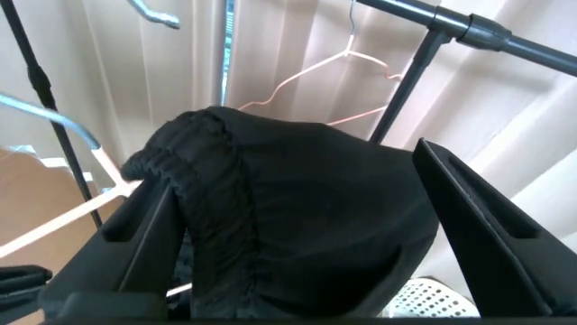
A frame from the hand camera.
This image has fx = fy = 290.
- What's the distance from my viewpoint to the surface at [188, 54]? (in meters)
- It's roughly 0.697 m from the lens.
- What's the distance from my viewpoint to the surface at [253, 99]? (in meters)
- It's roughly 0.747 m from the lens.
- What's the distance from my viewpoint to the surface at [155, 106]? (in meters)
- It's roughly 0.857 m from the lens.
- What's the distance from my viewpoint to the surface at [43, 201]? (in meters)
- It's roughly 1.307 m from the lens.
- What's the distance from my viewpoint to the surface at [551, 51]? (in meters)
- It's roughly 0.337 m from the lens.
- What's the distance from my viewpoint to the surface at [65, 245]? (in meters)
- It's roughly 1.198 m from the lens.
